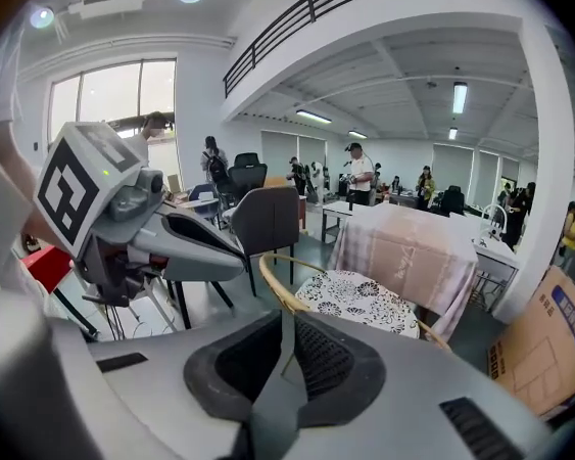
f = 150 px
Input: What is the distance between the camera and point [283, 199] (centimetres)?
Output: 83.4 cm
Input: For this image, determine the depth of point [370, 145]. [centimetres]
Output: 509.8 cm
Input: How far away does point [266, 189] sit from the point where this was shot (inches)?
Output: 29.6 in
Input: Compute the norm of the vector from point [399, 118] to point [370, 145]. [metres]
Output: 2.007 m
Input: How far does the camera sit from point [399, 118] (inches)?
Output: 122.2 in
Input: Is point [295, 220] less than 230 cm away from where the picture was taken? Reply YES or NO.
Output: YES
